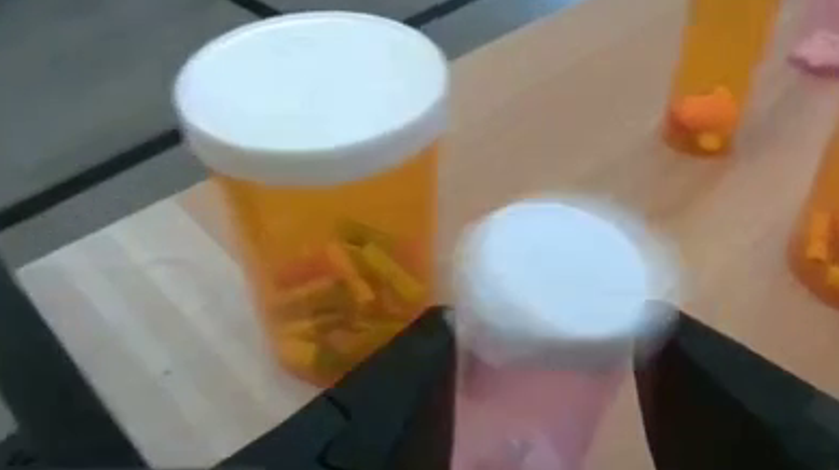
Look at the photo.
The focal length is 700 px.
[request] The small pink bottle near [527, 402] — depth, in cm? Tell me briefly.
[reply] Roughly 9.5 cm.
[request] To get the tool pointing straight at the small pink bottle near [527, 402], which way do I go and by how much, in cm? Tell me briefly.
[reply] The move is 0.4 cm left and 0.1 cm down.
